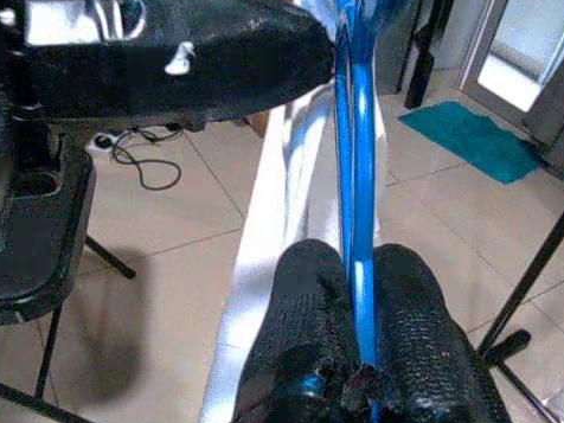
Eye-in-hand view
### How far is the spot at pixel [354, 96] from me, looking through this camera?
9.0 centimetres.

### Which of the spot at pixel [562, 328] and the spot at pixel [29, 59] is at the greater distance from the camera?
The spot at pixel [562, 328].

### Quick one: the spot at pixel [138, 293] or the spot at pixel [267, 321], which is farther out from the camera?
The spot at pixel [138, 293].

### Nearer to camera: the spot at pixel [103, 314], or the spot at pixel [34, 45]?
The spot at pixel [34, 45].

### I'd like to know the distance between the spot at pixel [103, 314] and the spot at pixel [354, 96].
108.9 centimetres.

